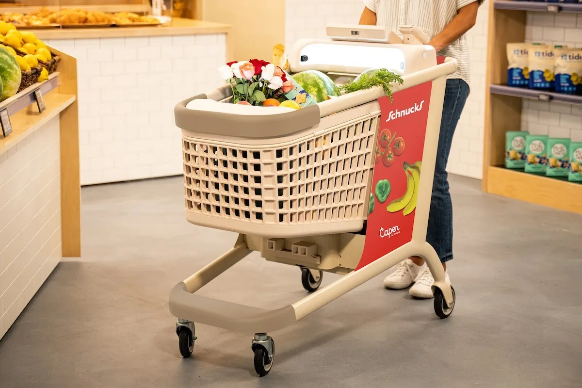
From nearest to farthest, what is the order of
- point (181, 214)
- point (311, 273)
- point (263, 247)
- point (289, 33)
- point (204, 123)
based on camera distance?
point (204, 123) < point (263, 247) < point (311, 273) < point (181, 214) < point (289, 33)

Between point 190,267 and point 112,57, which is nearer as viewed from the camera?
point 190,267

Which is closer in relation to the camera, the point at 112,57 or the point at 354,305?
the point at 354,305

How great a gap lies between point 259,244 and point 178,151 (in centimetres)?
513

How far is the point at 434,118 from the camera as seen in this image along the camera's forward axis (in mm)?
4976

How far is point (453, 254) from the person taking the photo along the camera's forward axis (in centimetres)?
692

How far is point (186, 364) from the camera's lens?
15.4 ft

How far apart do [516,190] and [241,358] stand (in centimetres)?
453

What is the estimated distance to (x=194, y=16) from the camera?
11.9 meters

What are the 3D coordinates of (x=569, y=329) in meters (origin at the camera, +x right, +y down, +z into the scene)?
(1.17, 0.57, 5.25)

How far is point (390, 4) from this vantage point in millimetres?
5674

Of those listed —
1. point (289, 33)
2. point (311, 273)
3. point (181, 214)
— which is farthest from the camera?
point (289, 33)

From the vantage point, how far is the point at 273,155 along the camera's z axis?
12.9ft

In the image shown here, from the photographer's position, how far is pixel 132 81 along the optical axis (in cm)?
969

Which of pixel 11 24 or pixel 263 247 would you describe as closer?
pixel 263 247

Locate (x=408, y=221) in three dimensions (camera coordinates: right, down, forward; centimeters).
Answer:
(47, 11, 503)

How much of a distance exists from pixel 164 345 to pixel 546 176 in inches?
173

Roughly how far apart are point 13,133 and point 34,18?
447 cm

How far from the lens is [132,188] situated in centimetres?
942

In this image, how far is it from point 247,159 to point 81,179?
18.7ft

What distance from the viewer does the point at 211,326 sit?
5.00 m

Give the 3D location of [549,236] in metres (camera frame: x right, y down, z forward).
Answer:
(1.52, 0.25, 7.38)

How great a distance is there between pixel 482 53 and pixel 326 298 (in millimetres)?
5773
